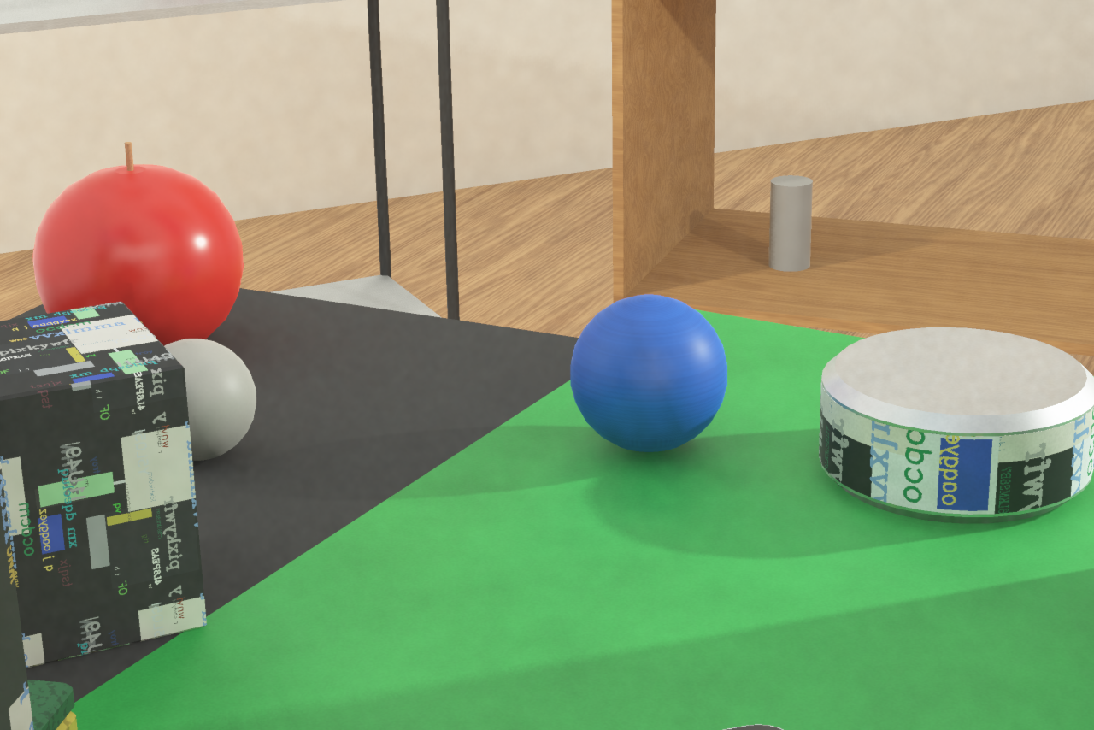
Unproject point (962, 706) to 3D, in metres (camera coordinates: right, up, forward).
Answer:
(0.104, -0.086, 0.504)

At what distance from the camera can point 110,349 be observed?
53.4cm

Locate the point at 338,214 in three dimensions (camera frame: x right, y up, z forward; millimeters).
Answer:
(-322, 231, 3096)

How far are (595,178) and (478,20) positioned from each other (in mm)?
325

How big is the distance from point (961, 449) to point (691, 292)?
1.153 meters

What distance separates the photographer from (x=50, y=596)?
526mm

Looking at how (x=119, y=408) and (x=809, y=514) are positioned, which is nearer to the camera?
(x=119, y=408)

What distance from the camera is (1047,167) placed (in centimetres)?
328.4

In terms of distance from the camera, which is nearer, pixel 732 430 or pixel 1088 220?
pixel 732 430

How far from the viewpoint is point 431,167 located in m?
3.188

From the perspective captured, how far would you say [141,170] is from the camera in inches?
28.76

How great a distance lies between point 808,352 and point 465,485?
0.167 m

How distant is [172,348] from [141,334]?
10.1 cm

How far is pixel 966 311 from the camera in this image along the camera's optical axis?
66.23 inches

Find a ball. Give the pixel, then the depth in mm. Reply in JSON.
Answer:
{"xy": [649, 373], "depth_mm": 627}

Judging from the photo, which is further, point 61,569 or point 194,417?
point 194,417

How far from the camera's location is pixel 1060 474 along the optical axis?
1.971ft

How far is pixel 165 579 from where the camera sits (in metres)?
0.539
